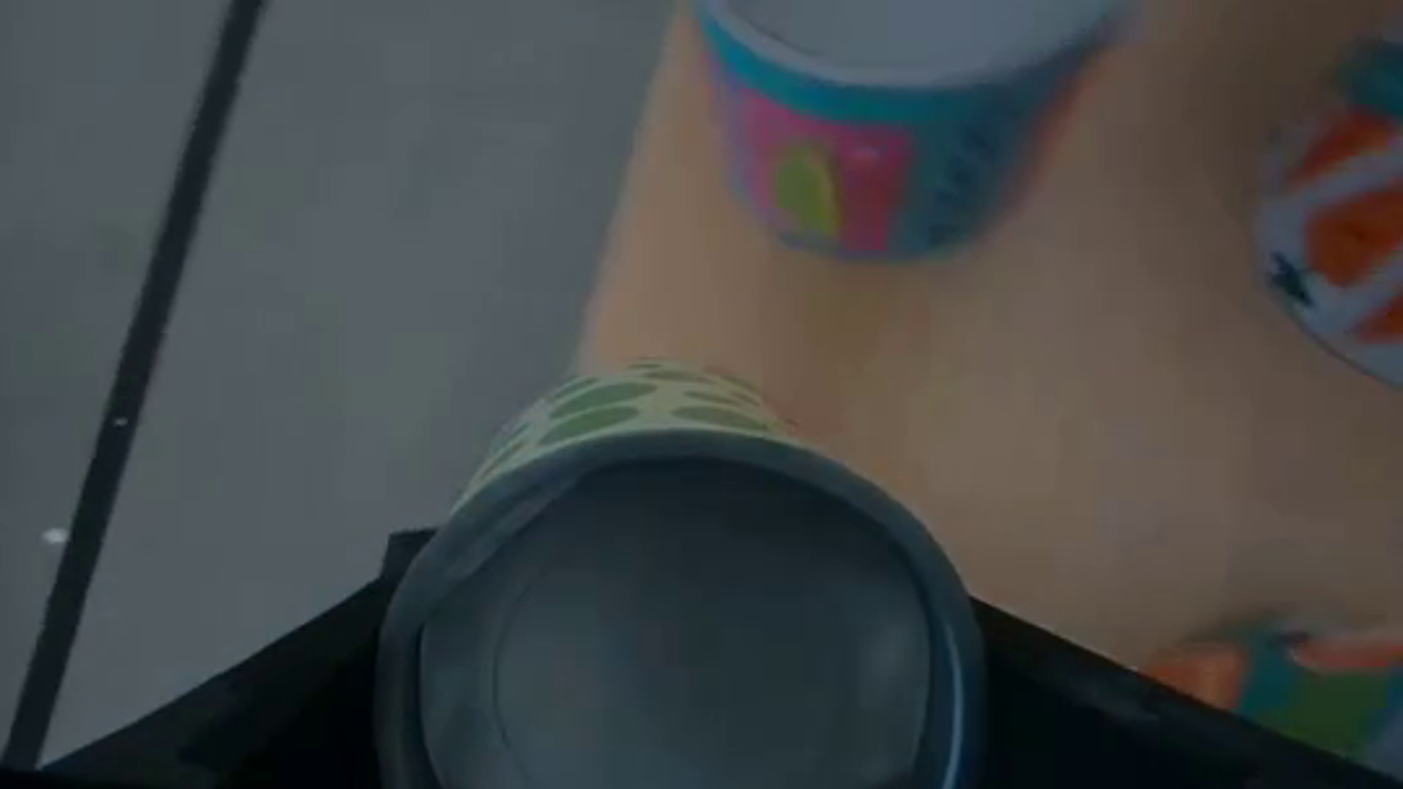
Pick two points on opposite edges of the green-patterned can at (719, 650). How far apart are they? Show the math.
Actual size ≈ 6.0 cm
Opposite edges: (378, 650), (980, 650)
Apparent size = 980 − 378 = 602 px
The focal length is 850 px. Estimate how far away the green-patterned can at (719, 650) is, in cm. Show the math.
Distance from the camera = focal length × actual size ÷ apparent size = 850 × 6.0 ÷ 602 = 8.5 cm
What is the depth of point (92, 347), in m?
1.423
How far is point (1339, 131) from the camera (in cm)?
11.7
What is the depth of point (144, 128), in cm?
146.6
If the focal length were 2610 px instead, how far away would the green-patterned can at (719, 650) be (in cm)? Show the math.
Distance from the camera = focal length × actual size ÷ apparent size = 2610 × 6.0 ÷ 602 = 26.0 cm
